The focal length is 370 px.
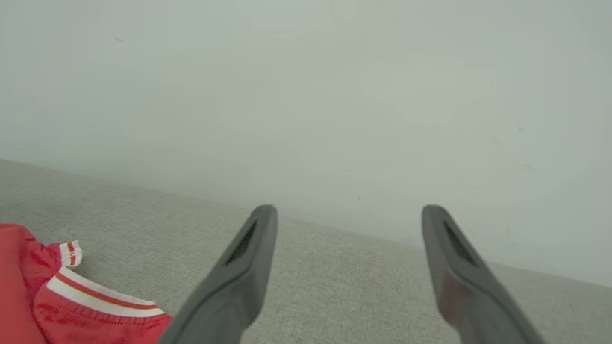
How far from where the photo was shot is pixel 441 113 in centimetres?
50.9

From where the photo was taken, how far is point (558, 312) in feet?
0.99

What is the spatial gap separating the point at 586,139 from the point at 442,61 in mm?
228

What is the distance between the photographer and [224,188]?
0.65 m

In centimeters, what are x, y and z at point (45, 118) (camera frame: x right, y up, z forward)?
(-48.4, 9.9, 72.1)

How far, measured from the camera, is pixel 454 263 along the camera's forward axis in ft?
0.25

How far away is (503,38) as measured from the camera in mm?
458

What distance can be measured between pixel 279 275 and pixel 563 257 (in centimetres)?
47.3

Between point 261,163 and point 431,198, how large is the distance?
11.09 inches

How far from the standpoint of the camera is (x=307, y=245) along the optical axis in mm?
373

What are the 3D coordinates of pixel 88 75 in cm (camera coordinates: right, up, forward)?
(-36.9, 16.3, 66.0)

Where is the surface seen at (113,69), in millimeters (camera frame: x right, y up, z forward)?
(-319, 169, 643)

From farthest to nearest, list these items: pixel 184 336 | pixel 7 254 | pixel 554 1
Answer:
pixel 554 1, pixel 7 254, pixel 184 336

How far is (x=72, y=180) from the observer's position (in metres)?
0.49

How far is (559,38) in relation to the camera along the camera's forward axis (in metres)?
0.44

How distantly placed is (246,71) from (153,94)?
0.17 m

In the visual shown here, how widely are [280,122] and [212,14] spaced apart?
7.16 inches

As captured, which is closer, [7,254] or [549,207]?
[7,254]

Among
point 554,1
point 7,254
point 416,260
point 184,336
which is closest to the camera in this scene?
point 184,336

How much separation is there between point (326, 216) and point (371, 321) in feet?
1.13

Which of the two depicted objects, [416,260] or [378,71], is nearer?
[416,260]

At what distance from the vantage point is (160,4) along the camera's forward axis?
58.1 centimetres

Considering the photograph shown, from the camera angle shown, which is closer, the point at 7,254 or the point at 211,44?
the point at 7,254
